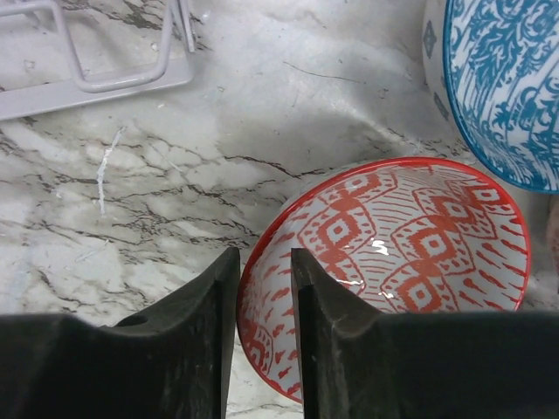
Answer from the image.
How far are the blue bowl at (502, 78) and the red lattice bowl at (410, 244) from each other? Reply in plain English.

About 3.3 inches, straight-line.

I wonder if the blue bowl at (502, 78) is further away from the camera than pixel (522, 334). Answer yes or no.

yes

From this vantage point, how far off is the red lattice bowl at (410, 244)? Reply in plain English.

Approximately 6.6 inches.

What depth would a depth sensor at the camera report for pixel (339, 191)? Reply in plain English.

I'd say 6.2 inches.

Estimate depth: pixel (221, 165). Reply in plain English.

It's about 6.3 inches away.

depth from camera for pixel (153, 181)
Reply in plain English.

Depth: 6.2 inches.

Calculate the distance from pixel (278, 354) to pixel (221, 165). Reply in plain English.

Somewhere around 3.5 inches.

